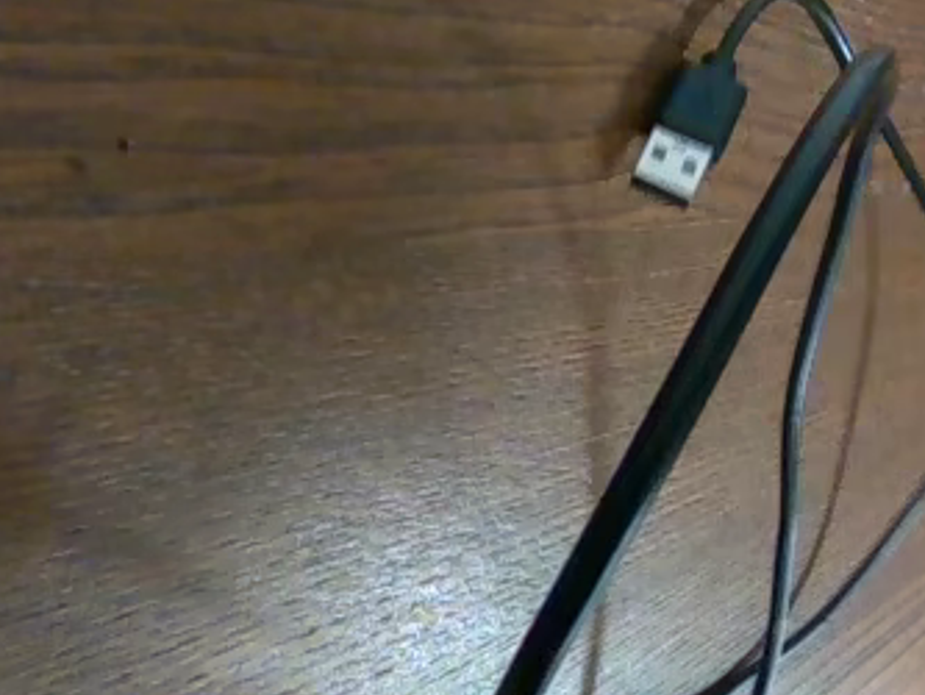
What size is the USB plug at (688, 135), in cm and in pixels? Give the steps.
Physical size ≈ 3.0 cm
Edges: (660, 193), (727, 58)
Apparent size = √((727 − 660)² + (193 − 58)²) = 151 px
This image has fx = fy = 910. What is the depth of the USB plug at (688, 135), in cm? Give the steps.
Distance = focal length × physical size ÷ apparent size = 910 × 3.0 ÷ 151 = 18.1 cm
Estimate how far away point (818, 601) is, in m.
0.266
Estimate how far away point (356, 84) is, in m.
0.126
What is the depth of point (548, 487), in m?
0.170
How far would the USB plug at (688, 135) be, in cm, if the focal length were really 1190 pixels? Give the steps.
Distance = focal length × physical size ÷ apparent size = 1190 × 3.0 ÷ 151 = 23.6 cm
